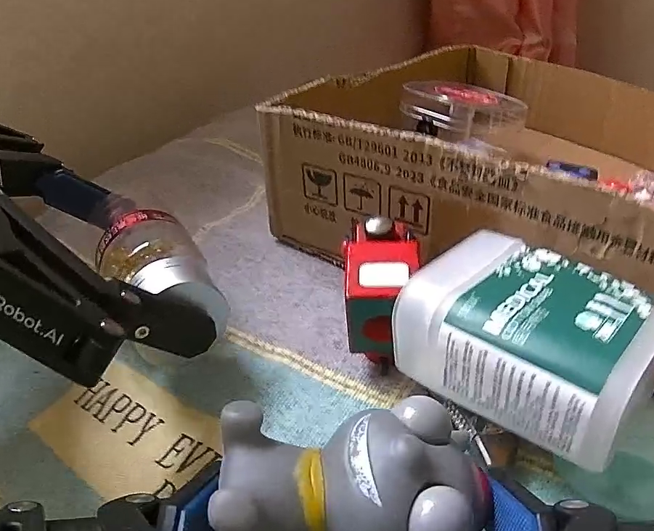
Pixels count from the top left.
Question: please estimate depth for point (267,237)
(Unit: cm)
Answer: Approx. 30.5 centimeters

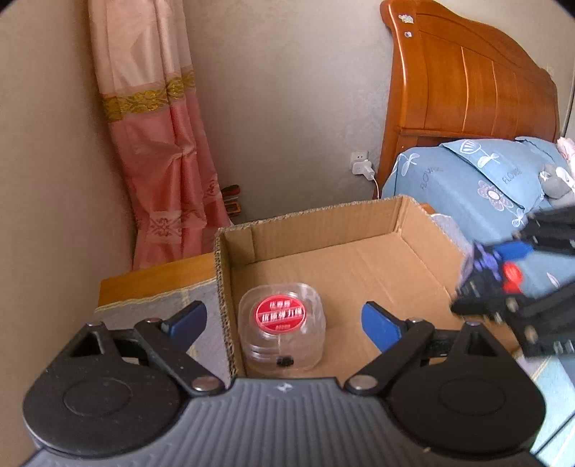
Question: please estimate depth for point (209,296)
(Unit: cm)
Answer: Approx. 30.3 centimeters

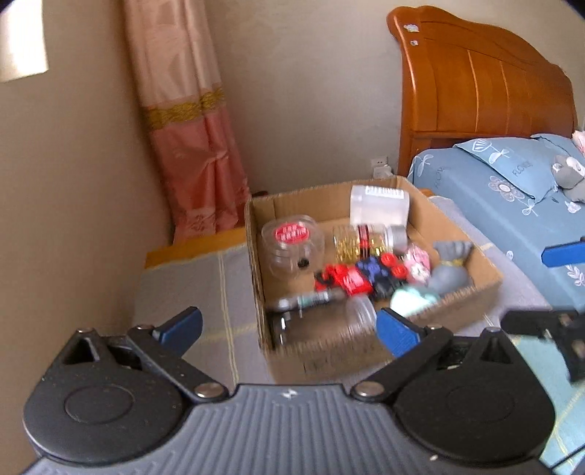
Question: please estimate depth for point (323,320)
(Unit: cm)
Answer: Approx. 28.0 centimeters

